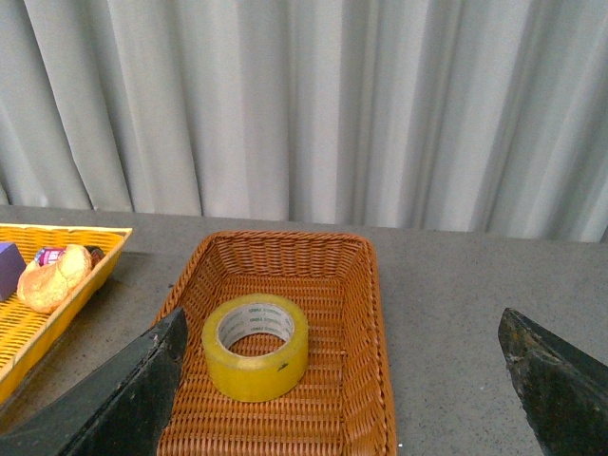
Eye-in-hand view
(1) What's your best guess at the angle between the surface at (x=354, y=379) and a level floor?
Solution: roughly 59°
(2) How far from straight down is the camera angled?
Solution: roughly 61°
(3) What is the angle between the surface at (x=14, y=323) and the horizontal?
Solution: roughly 0°
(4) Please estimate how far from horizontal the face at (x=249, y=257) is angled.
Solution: roughly 71°
